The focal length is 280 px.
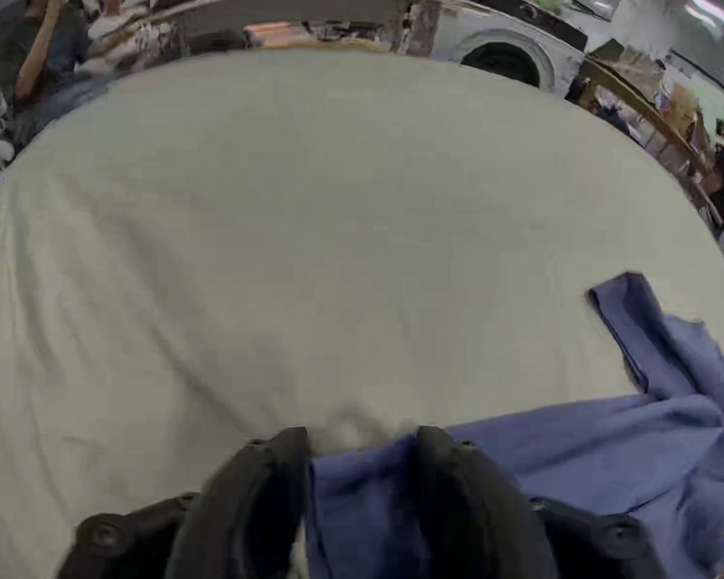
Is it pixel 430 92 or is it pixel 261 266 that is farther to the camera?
pixel 430 92

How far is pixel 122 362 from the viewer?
9.5 centimetres

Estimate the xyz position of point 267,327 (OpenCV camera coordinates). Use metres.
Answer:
(-0.040, 0.016, 0.113)

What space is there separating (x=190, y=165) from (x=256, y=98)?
140 millimetres

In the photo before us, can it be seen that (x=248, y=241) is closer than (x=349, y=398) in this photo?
No

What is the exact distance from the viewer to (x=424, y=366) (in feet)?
0.363

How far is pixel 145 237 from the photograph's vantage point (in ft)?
0.434

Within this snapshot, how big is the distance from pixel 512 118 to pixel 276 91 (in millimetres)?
300

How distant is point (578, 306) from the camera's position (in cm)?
13.7

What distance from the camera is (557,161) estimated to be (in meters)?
0.243

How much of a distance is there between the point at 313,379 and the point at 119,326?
10.3 cm

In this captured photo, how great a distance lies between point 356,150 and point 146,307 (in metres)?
0.171

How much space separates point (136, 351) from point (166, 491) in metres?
0.064

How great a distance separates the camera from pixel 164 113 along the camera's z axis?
23.3cm

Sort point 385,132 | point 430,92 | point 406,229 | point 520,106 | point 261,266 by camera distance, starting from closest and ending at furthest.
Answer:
1. point 261,266
2. point 406,229
3. point 385,132
4. point 430,92
5. point 520,106

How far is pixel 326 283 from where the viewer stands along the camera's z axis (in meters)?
0.127

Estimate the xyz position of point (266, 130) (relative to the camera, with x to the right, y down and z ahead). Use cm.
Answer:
(-7.9, -13.4, 20.1)

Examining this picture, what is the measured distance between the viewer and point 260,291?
12.1cm

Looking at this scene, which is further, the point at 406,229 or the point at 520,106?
the point at 520,106

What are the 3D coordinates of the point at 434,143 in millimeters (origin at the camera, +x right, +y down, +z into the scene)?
(61, -124, 211)

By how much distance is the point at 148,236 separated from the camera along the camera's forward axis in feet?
0.437

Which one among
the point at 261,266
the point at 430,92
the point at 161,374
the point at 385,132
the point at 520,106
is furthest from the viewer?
the point at 520,106

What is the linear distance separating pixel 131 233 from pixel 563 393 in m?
0.259
